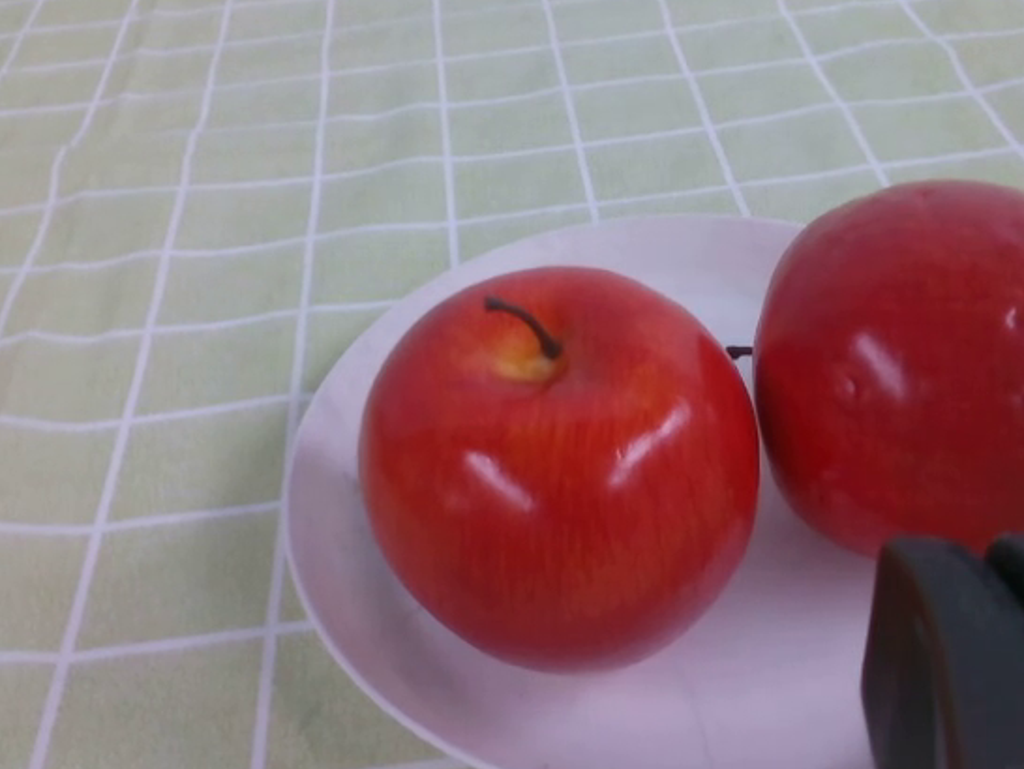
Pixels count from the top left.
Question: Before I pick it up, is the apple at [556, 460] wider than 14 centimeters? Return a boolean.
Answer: false

